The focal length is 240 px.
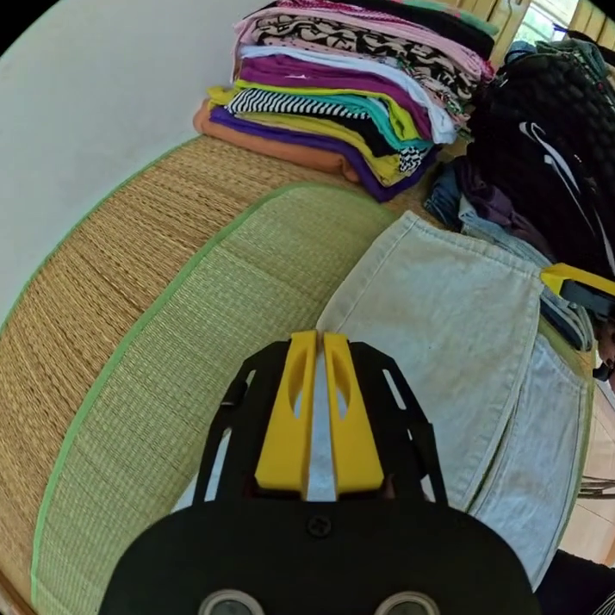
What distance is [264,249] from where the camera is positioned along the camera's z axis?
0.256 m

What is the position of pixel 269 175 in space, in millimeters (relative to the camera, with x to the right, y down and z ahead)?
(-57, -195, 334)

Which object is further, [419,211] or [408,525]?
[419,211]

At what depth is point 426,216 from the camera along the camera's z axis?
35.2cm

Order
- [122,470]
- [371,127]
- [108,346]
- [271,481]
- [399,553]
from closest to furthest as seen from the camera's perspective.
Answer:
[399,553], [271,481], [122,470], [108,346], [371,127]

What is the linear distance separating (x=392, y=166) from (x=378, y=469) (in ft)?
1.167

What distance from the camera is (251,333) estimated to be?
0.672 feet

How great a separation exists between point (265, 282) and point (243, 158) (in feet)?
0.848

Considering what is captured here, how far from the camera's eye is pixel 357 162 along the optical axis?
307 mm

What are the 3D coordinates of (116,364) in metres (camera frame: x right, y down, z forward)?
(-0.168, 0.043, 0.172)

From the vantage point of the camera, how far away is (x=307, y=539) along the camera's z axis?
0.122ft

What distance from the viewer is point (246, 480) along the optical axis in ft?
0.184

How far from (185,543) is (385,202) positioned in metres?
0.411

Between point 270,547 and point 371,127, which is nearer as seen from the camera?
point 270,547

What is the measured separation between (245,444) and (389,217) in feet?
1.121

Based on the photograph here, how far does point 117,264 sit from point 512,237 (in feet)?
1.572

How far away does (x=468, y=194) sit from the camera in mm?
273

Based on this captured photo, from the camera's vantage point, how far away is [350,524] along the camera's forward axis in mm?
40

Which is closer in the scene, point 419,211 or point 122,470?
point 122,470

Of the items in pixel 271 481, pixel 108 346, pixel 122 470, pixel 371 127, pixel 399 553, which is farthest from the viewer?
pixel 371 127

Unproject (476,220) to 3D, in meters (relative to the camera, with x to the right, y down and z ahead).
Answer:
(0.220, -0.123, 0.267)

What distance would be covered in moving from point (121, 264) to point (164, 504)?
237 mm

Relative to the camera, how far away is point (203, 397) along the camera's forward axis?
0.171 meters
